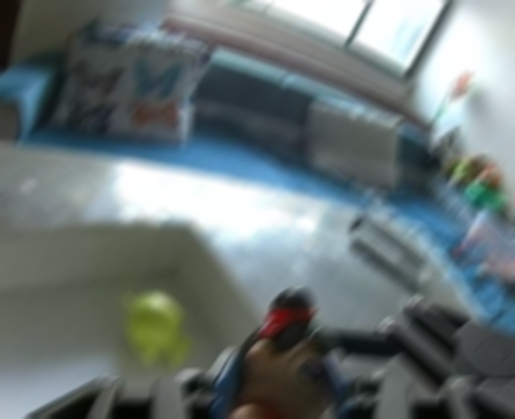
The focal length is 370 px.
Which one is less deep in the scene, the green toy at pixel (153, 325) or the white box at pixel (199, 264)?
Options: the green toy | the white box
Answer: the green toy
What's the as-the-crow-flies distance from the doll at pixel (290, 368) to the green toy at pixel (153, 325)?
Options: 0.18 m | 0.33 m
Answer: 0.18 m
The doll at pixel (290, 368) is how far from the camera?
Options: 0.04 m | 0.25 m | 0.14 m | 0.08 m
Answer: 0.14 m
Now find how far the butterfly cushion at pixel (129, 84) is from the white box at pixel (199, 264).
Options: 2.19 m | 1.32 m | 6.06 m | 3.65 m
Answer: 1.32 m
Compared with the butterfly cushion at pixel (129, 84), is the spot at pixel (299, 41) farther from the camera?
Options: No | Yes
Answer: Yes
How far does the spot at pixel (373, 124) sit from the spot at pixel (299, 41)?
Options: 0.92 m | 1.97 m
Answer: 0.92 m
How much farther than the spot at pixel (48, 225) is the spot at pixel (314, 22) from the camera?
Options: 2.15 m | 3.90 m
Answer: 2.15 m
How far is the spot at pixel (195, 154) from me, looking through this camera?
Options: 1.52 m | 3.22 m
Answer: 1.52 m
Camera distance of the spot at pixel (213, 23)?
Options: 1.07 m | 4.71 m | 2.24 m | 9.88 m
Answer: 2.24 m
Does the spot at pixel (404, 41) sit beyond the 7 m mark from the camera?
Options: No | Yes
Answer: No
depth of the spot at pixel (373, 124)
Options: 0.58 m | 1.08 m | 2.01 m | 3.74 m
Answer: 2.01 m
